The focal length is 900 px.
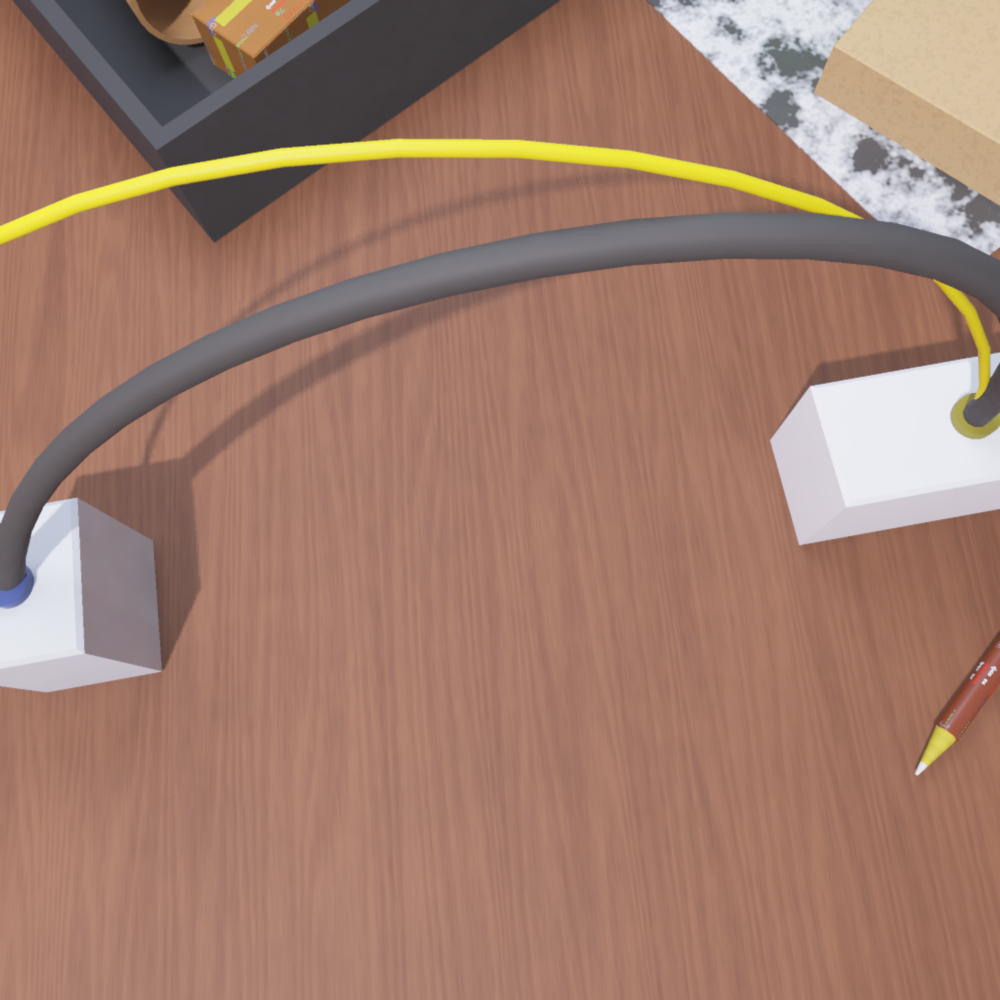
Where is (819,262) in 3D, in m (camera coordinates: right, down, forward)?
(0.163, -0.121, 0.458)

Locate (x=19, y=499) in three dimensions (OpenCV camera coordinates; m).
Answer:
(-0.160, 0.000, 0.299)

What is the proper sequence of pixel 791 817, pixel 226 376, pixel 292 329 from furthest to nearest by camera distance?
pixel 226 376 > pixel 791 817 > pixel 292 329

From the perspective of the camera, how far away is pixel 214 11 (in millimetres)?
466

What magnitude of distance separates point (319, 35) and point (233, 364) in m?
0.25

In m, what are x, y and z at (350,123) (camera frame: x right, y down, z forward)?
(-0.079, -0.198, 0.472)

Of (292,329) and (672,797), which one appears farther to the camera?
(672,797)

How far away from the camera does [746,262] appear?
460 millimetres

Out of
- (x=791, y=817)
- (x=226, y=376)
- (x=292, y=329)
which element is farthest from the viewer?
(x=226, y=376)

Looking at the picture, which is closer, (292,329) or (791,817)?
(292,329)

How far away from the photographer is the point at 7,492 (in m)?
0.44

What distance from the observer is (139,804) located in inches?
15.63

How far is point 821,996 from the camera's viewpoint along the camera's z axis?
36.6 centimetres

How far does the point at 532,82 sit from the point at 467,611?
29.5 cm

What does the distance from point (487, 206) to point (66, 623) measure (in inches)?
11.40

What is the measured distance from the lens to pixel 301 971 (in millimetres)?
376

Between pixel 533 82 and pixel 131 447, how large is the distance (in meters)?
0.29

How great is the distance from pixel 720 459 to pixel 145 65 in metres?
0.39

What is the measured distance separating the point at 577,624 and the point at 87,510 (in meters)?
0.21

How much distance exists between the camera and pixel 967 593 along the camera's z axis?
16.11 inches

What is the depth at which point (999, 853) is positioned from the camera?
0.38 meters

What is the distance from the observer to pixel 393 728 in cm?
40.2
